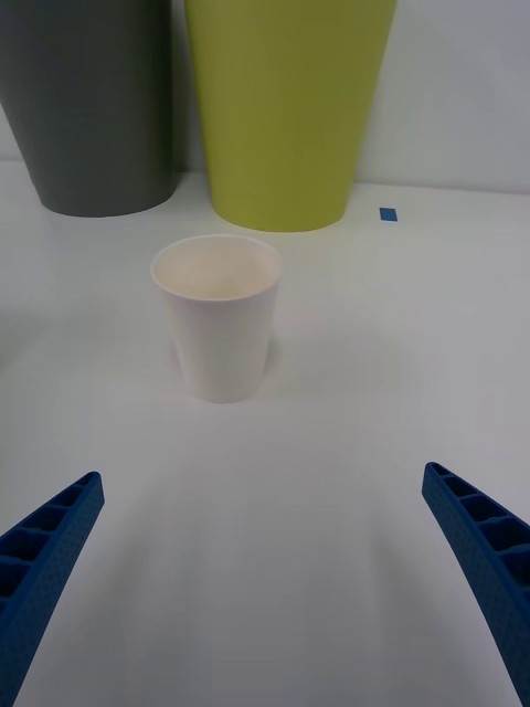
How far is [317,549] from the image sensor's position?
0.20 metres

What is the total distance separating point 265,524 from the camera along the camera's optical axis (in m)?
0.21

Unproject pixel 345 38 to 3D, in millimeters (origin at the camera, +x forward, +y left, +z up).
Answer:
(338, -64, 250)

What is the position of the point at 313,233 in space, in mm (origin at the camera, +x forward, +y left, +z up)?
(456, -52, 127)

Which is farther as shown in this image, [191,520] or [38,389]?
[38,389]

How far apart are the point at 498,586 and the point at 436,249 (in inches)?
15.58

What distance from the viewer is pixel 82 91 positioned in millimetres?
380

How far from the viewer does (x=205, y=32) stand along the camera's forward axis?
1.172 ft

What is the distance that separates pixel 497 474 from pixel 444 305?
0.17 metres

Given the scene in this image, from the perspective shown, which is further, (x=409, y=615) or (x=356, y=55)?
(x=356, y=55)

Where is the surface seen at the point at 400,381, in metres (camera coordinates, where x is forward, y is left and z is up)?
(0.286, -0.090, -0.018)

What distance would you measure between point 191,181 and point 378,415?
1.416ft

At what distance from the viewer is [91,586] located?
0.18 m

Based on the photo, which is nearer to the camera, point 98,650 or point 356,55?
point 98,650

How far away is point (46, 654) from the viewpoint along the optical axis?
0.16m

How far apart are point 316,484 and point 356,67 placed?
0.34 m

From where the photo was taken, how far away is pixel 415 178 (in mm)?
573

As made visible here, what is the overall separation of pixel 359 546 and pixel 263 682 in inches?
2.72

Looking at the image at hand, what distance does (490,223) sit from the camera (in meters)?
0.49

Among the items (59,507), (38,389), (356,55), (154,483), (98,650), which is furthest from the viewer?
(356,55)

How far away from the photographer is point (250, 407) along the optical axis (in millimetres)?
266

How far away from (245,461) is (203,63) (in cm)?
34.9

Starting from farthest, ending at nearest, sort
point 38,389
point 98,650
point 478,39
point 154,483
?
point 478,39, point 38,389, point 154,483, point 98,650
